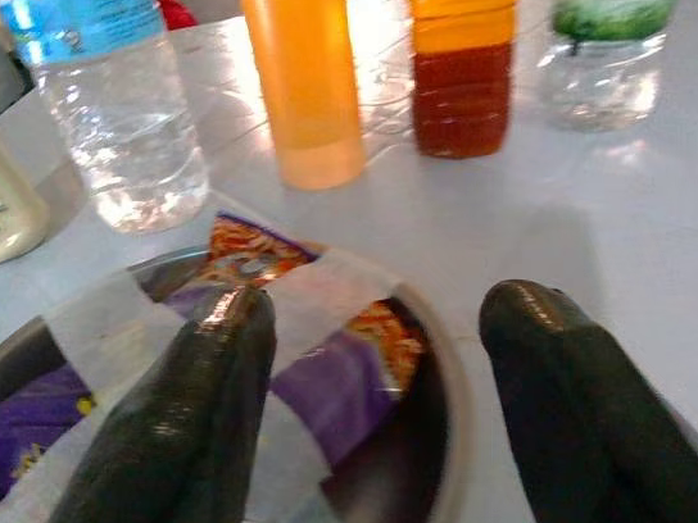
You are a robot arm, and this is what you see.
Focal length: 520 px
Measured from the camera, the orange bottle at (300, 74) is 254 millimeters away.
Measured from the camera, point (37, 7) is 198 millimeters away.
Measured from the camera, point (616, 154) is 283 millimeters away.
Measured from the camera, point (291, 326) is 154 millimeters away.
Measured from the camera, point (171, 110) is 246 millimeters away.
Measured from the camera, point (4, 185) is 256 millimeters away.
